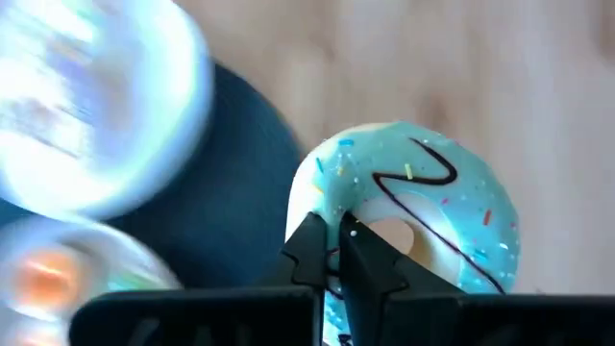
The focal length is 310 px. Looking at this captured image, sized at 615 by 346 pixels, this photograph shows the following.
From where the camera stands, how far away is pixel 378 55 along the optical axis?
21.3cm

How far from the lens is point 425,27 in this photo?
0.690ft

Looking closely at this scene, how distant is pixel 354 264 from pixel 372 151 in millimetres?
42

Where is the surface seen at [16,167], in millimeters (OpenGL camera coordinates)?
(-234, 7, -246)

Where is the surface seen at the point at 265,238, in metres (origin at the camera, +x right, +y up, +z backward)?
(-0.029, -0.041, -0.203)

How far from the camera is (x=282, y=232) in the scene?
0.202 m

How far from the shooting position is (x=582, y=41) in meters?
0.190

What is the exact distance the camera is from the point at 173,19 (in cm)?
22.8

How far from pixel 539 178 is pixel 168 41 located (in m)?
0.264

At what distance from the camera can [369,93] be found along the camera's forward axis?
20.9 cm

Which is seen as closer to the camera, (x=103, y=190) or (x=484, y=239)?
(x=484, y=239)

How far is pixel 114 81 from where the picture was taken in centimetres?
24.4

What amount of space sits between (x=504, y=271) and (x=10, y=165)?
342 mm

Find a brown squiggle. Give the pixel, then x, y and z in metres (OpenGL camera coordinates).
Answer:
[445,181], at (0.046, -0.002, -0.106)

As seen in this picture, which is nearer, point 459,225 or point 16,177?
point 459,225

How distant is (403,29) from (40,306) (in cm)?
30.4

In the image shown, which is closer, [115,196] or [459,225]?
[459,225]

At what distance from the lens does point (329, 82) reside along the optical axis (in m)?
0.216
